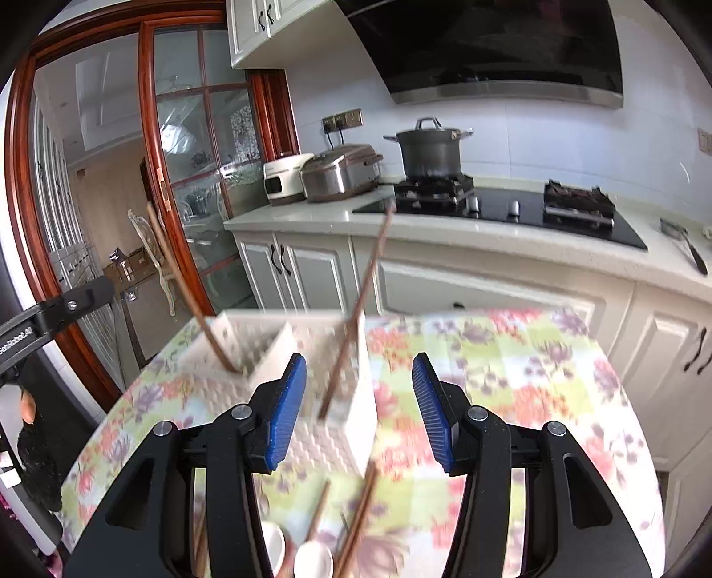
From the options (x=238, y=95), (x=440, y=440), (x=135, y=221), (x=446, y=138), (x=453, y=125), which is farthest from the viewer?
(x=135, y=221)

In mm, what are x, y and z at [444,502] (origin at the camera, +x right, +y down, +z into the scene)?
(80, 193, 190)

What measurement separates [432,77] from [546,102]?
0.44 m

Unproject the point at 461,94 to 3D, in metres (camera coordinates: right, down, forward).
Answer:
(0.376, -0.728, 0.753)

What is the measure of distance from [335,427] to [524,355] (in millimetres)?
295

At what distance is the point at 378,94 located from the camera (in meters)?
1.02

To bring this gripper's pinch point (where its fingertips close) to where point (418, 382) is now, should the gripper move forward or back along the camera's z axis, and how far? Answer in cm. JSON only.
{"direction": "back", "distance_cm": 1.9}

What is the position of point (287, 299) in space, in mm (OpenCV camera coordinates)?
(-311, 25, 1191)

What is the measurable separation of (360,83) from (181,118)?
930mm

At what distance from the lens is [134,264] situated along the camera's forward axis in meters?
4.10

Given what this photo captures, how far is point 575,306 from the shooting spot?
454 mm

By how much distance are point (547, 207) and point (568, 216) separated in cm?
6.4

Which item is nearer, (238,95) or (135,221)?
(238,95)

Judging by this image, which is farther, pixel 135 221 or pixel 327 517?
pixel 135 221

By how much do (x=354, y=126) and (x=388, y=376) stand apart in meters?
1.26

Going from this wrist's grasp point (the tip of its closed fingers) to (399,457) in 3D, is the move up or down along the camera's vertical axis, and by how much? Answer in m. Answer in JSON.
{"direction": "down", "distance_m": 0.133}

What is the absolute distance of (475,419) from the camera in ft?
0.23

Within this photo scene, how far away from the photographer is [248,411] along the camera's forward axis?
7.6cm

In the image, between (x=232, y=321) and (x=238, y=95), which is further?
(x=238, y=95)

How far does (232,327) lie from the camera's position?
0.26 m

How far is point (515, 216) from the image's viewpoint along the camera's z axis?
0.55 m

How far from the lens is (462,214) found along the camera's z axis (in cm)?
62.5

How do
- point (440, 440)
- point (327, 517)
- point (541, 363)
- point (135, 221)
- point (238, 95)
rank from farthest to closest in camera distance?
point (135, 221)
point (238, 95)
point (541, 363)
point (327, 517)
point (440, 440)

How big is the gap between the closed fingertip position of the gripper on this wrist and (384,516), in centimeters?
17.9

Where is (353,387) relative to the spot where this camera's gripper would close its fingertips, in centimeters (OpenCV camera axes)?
(-0.5, 3.9, 8.2)

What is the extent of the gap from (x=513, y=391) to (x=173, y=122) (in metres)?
1.65

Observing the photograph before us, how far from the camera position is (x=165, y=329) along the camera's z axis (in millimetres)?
2074
